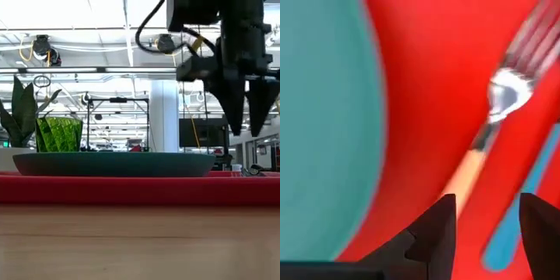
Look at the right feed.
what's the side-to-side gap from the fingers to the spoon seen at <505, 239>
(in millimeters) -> 21 mm right.
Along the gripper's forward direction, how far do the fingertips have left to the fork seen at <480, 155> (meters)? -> Approx. 0.058 m.
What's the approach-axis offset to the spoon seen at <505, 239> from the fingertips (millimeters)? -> The spoon seen at <505, 239> is 63 mm ahead.
